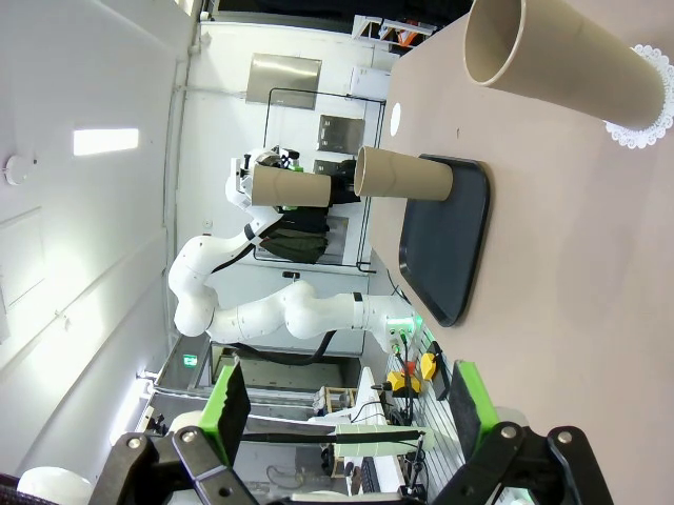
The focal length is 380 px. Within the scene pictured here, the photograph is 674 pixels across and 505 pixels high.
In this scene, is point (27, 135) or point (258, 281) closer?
point (27, 135)

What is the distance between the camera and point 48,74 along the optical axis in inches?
60.93

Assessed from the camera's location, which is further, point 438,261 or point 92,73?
point 92,73

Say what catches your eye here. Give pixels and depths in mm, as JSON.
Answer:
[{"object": "tray", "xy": [448, 237], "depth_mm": 633}]

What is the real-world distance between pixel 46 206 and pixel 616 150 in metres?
2.537

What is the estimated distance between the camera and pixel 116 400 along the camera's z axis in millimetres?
2890

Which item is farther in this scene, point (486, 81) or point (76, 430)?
point (76, 430)

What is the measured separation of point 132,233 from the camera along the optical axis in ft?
10.135

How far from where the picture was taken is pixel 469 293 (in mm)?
537

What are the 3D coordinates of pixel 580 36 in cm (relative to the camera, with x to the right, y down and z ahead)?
(15.0, -14.2, 17.3)

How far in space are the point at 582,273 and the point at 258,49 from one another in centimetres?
439.4

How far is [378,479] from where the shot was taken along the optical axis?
114.1 centimetres

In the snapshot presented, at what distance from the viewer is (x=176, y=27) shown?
3241mm

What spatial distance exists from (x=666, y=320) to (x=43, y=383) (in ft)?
8.788

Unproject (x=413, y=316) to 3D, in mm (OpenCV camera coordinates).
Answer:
(216, 153, 1100)

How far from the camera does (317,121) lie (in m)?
4.090

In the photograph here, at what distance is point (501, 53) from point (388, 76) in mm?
4128

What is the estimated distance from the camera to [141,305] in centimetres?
352.4
